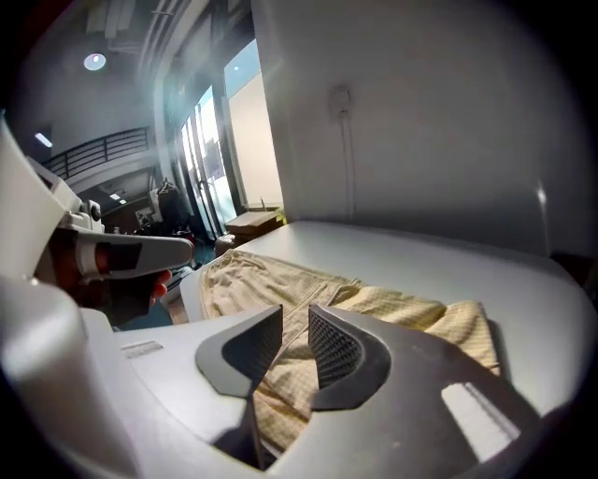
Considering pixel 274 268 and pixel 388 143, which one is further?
pixel 388 143

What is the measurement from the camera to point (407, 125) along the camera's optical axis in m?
0.33

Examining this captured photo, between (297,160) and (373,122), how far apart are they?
1.198ft

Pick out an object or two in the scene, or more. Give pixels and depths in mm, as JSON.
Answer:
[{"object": "pants", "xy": [392, 309], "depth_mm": 164}]

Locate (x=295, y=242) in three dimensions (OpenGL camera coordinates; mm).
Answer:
(-10, -23, -499)

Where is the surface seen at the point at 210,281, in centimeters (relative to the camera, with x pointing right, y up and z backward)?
(-22.6, -11.5, -31.9)

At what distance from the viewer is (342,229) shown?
21.23 inches

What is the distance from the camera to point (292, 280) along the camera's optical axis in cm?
29.5

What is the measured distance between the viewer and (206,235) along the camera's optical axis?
7.831 feet

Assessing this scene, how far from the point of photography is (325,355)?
0.08 metres

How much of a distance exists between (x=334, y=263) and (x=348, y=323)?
28.6 cm

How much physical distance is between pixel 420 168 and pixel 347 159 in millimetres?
276

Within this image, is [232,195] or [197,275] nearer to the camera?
[197,275]

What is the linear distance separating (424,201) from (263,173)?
1.15 meters

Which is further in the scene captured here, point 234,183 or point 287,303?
point 234,183

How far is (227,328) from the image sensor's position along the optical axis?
0.06 meters

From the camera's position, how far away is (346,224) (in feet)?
2.06

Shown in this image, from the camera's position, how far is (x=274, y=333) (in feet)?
0.29
